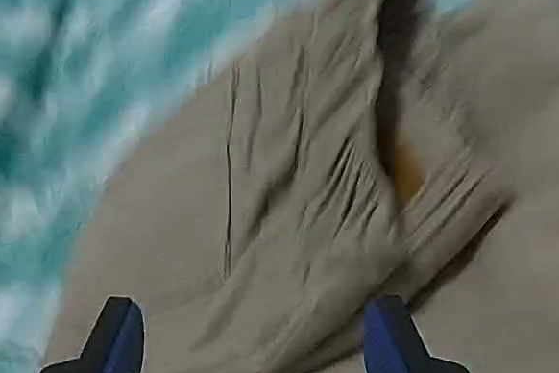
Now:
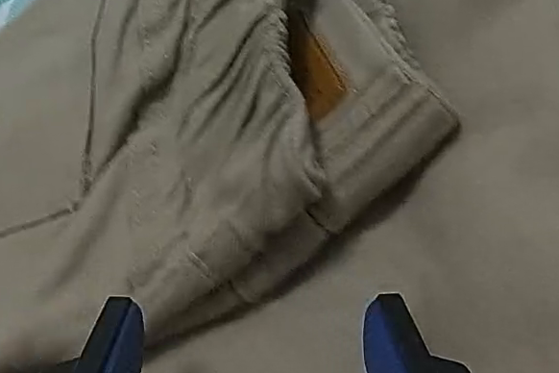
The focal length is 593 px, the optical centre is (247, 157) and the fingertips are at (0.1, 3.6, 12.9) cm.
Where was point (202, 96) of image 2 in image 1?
[317, 189]
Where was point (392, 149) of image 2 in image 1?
[458, 222]
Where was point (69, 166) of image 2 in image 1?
[215, 248]
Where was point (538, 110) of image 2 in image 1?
out of view
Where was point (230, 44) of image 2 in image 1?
[336, 146]
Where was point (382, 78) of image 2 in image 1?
[451, 165]
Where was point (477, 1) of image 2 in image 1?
[525, 94]
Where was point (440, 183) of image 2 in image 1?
[493, 246]
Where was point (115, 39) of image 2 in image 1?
[246, 142]
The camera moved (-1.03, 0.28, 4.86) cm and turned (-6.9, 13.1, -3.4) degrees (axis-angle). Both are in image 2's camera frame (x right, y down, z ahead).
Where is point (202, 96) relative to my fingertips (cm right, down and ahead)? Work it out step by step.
Same point in image 1: (317, 189)
Lens distortion: too large to triangulate
Depth by eye ≈ 15.8 cm
Right of the camera = (x - centre x) × depth / focal length = (202 - 247) × 15.8 / 593 = -1.2 cm
Down from the camera = (y - centre y) × depth / focal length = (96 - 157) × 15.8 / 593 = -1.6 cm
From the fingertips = (right, down, depth) - fingertips = (-1.2, -1.6, 15.8) - (0.1, 3.6, 12.9) = (-1.3, -5.2, 2.9) cm
Would the fingertips close on that exact spot? no
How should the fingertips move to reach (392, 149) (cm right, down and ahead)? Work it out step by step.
Same point in image 1: (458, 222)
Lens distortion: too large to triangulate
Depth by eye ≈ 12.6 cm
Right of the camera = (x - centre x) × depth / focal length = (392 - 247) × 12.6 / 593 = 3.1 cm
Down from the camera = (y - centre y) × depth / focal length = (149 - 157) × 12.6 / 593 = -0.2 cm
From the fingertips = (right, down, depth) - fingertips = (3.1, -0.2, 12.6) - (0.1, 3.6, 12.9) = (3.0, -3.8, -0.3) cm
Would the fingertips close on that exact spot? no
